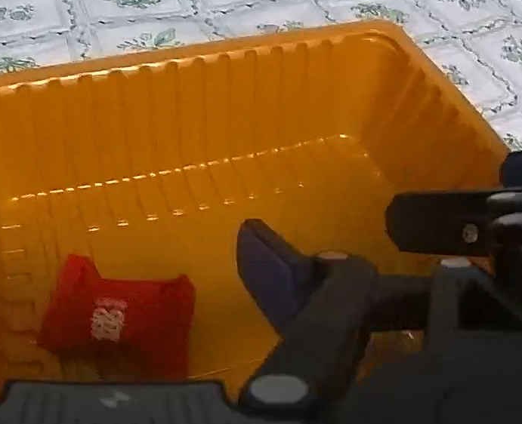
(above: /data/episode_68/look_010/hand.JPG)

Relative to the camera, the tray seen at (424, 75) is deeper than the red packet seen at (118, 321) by 7.4 cm.
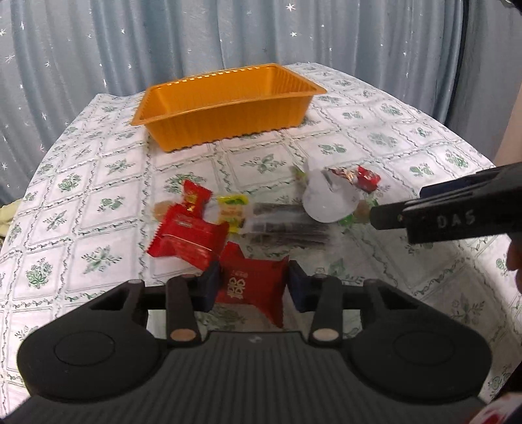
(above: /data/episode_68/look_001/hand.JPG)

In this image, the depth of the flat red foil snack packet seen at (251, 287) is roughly 13.4 cm.
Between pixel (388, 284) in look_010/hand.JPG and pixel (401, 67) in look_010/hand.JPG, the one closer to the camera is pixel (388, 284) in look_010/hand.JPG.
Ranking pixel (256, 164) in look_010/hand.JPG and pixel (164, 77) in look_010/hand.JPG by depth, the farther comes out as pixel (256, 164) in look_010/hand.JPG.
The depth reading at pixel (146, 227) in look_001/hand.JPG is 23.9 cm.
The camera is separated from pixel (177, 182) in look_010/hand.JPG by 31.0 cm.
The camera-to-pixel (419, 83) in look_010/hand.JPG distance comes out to 30.1 cm.
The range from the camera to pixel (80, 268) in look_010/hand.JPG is 24.4 cm.
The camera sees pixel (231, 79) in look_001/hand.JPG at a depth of 44.2 cm.
